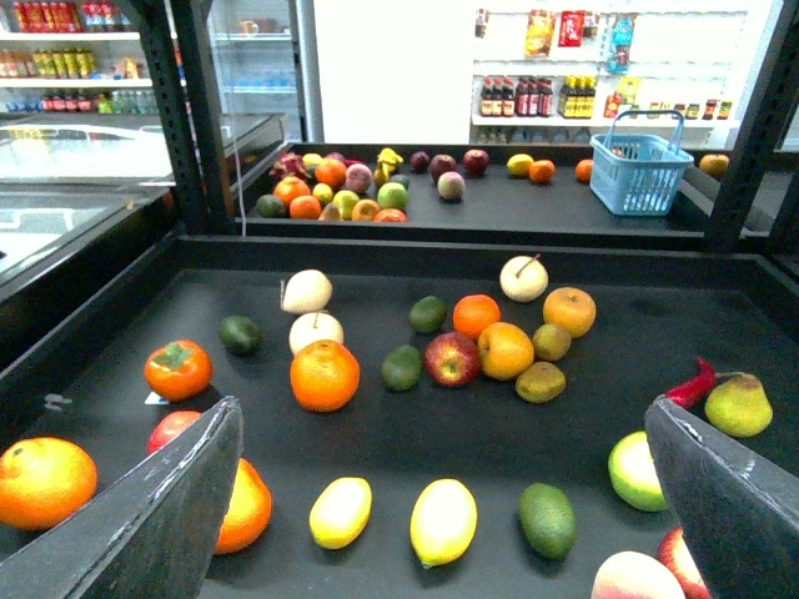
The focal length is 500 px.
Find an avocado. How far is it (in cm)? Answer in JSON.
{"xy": [547, 517], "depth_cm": 50.6}
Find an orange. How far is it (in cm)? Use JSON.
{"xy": [323, 374], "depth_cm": 66.0}
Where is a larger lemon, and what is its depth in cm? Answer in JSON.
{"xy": [442, 519], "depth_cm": 49.4}
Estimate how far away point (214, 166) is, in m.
1.00
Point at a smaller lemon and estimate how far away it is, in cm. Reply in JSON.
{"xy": [338, 512], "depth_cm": 51.0}
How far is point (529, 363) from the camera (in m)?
0.75
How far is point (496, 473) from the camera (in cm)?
60.6
